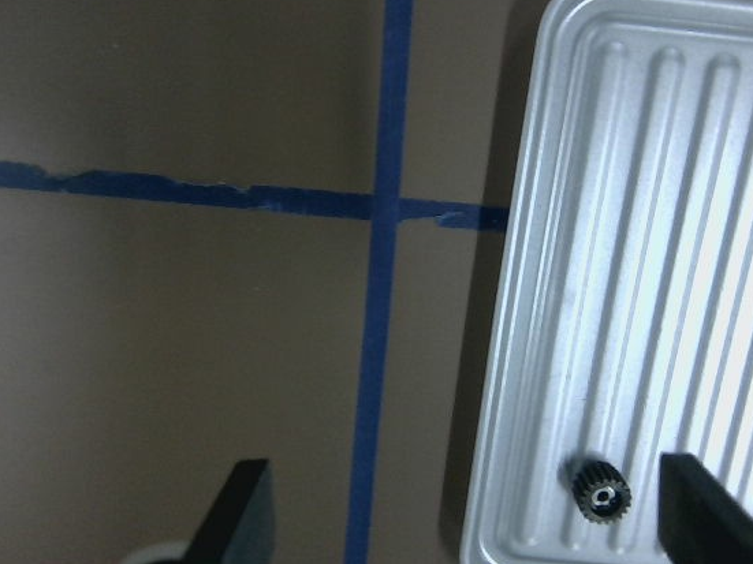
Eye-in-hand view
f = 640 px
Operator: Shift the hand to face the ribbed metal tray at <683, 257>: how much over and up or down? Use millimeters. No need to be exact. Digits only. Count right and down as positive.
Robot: [+92, -42]
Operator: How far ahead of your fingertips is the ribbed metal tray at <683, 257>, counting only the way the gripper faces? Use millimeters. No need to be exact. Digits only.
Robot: 90
